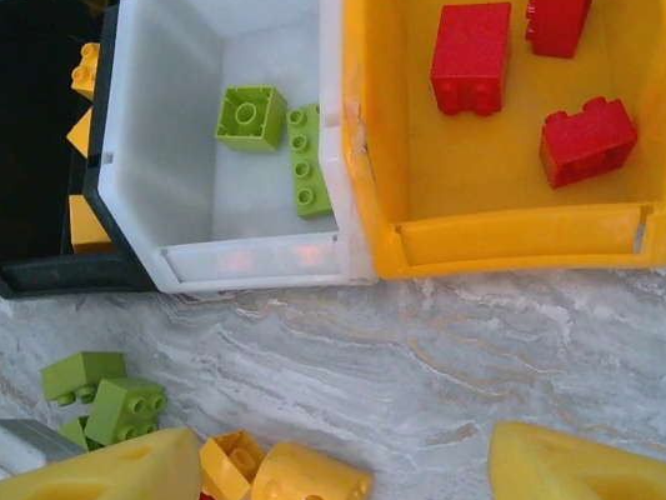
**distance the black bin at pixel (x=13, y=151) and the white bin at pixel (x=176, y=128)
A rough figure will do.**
approx. 12 centimetres

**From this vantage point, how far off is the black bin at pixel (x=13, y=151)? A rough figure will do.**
approx. 31 centimetres

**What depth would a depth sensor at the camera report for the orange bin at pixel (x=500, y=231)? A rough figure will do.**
approx. 19 centimetres

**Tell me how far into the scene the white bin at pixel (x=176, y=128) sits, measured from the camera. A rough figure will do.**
approx. 27 centimetres

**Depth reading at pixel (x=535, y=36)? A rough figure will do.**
approx. 23 centimetres

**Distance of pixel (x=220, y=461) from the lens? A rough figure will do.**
approx. 23 centimetres

